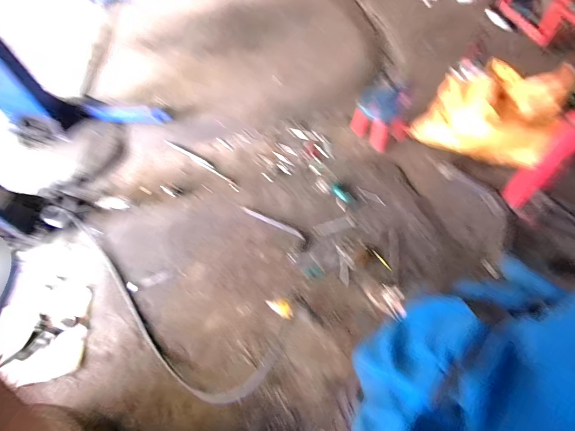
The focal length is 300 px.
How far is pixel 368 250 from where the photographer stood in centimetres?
156.1

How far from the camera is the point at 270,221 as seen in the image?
1.74 meters

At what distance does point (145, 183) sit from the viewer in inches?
83.12

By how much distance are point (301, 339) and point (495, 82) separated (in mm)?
1760

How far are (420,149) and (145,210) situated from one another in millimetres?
1838

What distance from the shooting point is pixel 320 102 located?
7.914 feet

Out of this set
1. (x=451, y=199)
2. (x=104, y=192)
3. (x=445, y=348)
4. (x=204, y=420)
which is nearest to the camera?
(x=445, y=348)

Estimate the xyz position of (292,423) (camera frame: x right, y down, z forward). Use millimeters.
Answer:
(20, 790, 1148)

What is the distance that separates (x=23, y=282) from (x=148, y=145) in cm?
118.4

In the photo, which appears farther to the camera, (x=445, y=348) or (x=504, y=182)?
(x=504, y=182)

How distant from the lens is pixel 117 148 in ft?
7.53

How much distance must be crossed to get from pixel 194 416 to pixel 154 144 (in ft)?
6.06

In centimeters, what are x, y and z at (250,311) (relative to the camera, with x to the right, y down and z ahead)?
(-17.3, 44.7, 141.1)

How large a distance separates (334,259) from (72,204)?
5.428ft

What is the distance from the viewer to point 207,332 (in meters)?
1.37

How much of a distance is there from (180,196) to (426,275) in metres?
1.51

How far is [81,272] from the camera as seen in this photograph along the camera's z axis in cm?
163.4

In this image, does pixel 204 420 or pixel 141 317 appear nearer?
pixel 204 420

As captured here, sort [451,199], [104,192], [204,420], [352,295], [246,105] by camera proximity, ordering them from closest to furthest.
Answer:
1. [204,420]
2. [352,295]
3. [451,199]
4. [104,192]
5. [246,105]

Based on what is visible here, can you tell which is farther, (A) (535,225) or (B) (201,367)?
(A) (535,225)

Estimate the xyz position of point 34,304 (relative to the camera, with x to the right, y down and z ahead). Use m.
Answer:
(-1.226, 0.430, 1.464)

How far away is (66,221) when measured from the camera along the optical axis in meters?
1.81

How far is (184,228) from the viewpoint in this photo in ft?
5.75
